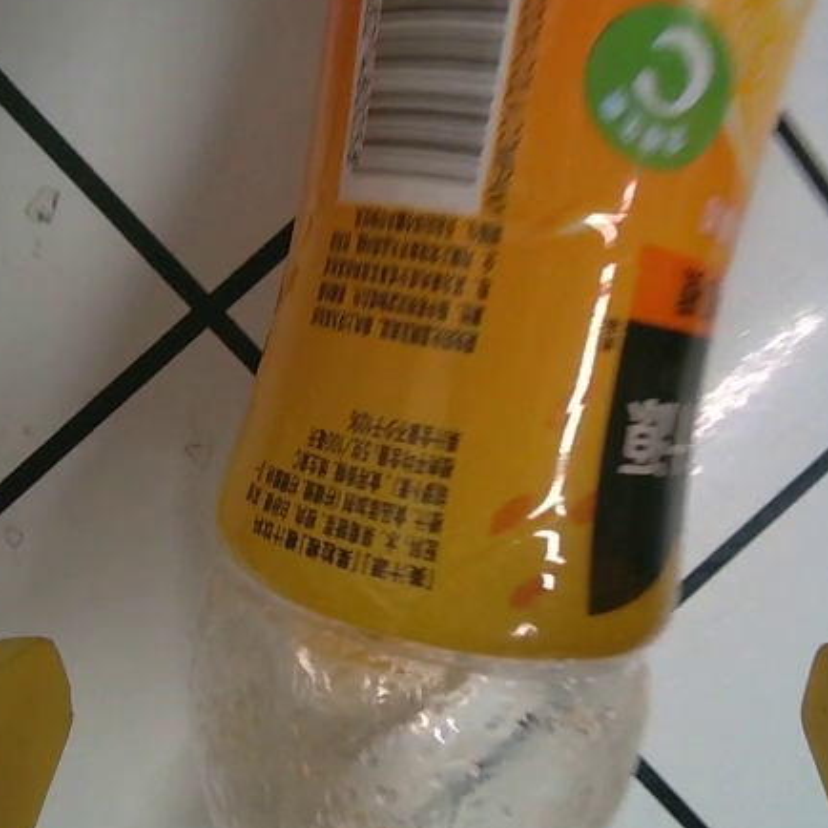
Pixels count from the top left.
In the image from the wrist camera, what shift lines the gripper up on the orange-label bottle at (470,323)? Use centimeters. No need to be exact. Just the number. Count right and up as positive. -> +0, +5
